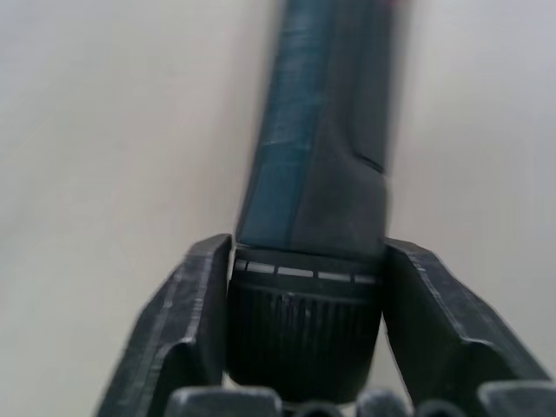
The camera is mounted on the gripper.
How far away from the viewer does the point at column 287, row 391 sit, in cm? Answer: ~7.5 cm.
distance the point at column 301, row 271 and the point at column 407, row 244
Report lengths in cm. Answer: ~2.9 cm.
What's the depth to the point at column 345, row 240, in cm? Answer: ~7.7 cm.
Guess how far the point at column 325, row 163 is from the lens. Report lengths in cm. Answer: ~7.8 cm.
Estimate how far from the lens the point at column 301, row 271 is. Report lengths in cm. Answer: ~7.5 cm.
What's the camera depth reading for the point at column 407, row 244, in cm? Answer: ~8.4 cm.
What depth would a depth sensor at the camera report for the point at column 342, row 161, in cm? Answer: ~8.0 cm.
